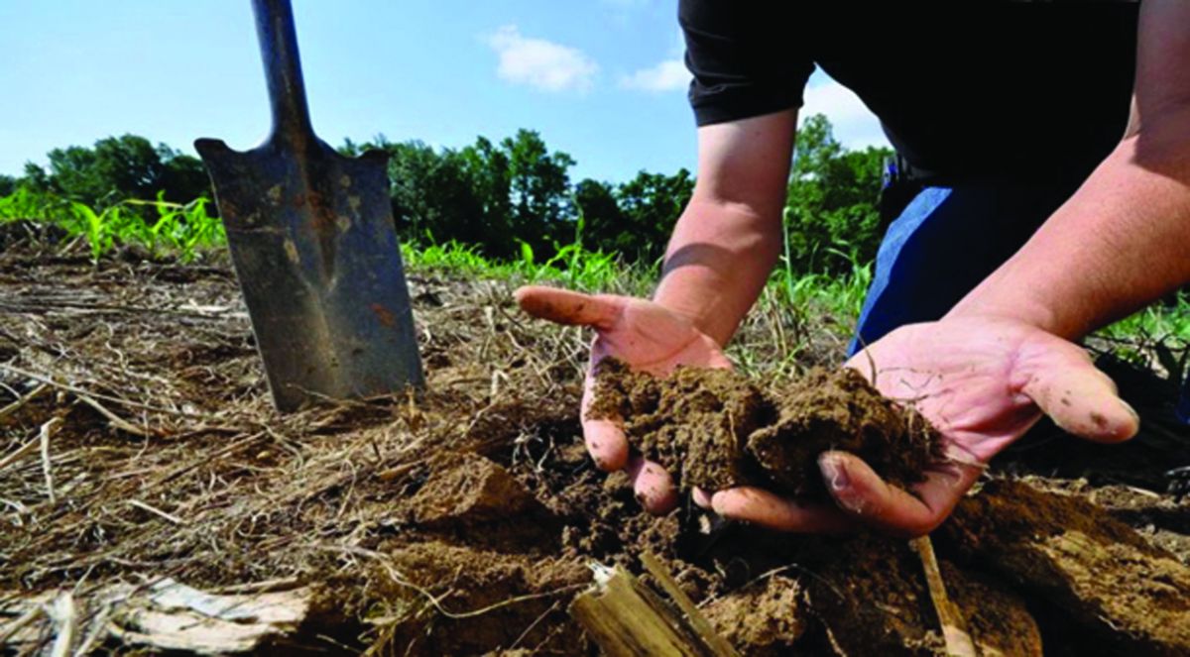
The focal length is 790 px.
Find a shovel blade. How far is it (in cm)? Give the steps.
Pixel: (316, 270)
Opposite edges: (269, 143), (367, 395)
Span in pixels = √((367 - 269)² + (395 - 143)²) = 270 px
Real span ≈ 26.0 cm
Depth = focal length × real span / span in pixels = 790 × 26.0 / 270 = 76.1 cm
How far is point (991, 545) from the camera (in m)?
0.461
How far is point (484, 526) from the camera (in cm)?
50.5
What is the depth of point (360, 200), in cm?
78.4
